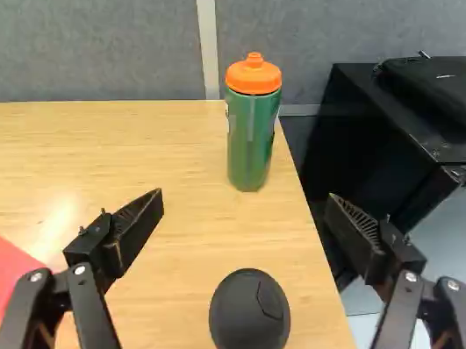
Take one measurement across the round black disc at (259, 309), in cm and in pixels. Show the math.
Physical span ≈ 9.3 cm
Edge pixels: (209, 309), (289, 309)
Span in pixels = 289 - 209 = 80 px
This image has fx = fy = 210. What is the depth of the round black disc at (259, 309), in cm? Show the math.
Distance from the camera = focal length * physical span / span in pixels = 210 * 9.3 / 80 = 24.4 cm
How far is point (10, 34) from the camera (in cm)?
48.5
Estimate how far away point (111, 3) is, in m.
0.472
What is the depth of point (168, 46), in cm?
54.7
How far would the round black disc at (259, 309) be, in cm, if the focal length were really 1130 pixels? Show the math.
Distance from the camera = focal length * physical span / span in pixels = 1130 * 9.3 / 80 = 131.4 cm
